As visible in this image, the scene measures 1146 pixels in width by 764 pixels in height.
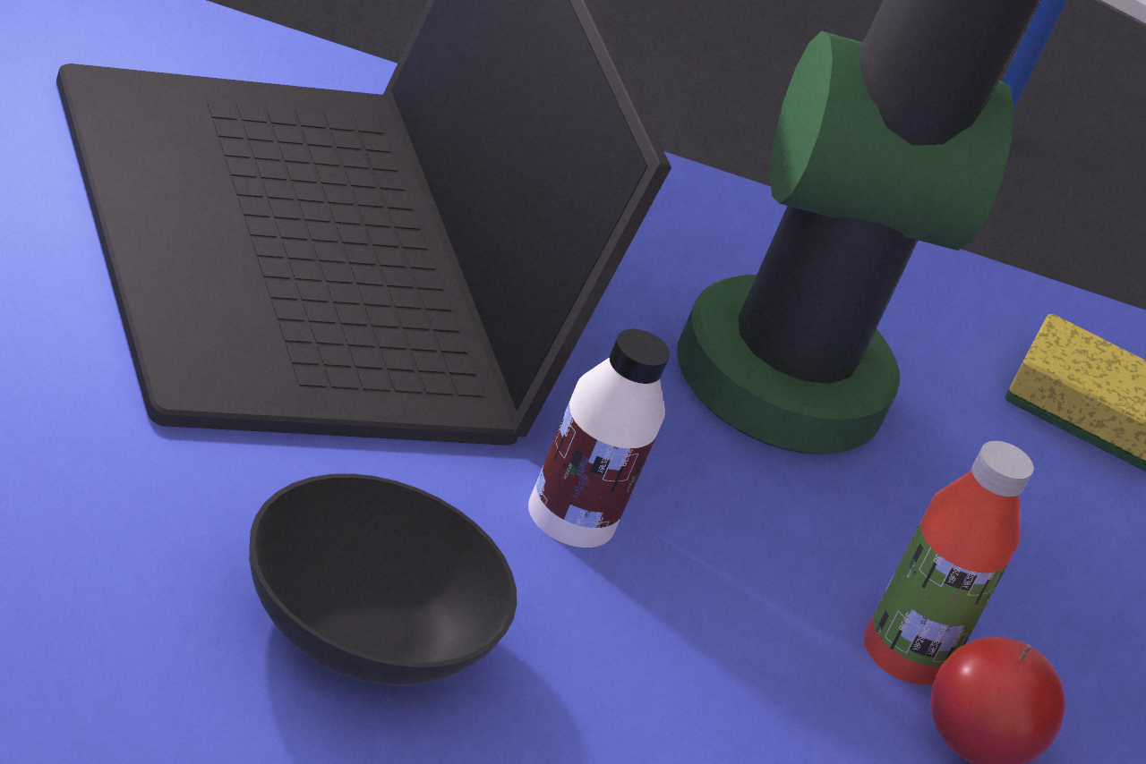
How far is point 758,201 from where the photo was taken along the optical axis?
7.181 ft

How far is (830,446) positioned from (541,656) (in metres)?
0.29

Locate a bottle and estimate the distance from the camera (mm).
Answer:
(602, 443), 1814 mm

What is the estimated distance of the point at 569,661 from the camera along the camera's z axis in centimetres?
178.3

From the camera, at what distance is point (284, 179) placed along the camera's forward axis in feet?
6.62

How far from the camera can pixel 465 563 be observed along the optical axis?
177.5cm

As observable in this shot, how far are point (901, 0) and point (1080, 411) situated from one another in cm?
35.8

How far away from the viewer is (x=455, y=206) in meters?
2.01

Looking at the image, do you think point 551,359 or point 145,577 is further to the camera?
point 551,359

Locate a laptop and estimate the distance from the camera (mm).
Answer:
(371,226), 2009 mm

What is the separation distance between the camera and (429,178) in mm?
2047

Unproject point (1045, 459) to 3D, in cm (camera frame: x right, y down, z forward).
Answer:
(28.9, 4.7, 206.6)

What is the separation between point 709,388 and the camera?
6.516 feet

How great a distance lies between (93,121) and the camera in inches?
78.85

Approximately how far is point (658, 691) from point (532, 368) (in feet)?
0.70

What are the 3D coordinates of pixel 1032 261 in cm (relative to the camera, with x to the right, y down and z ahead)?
(53.1, -13.9, 389.6)

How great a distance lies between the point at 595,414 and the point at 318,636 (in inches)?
8.83

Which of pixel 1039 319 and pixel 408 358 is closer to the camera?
pixel 408 358

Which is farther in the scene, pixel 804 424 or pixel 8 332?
pixel 804 424
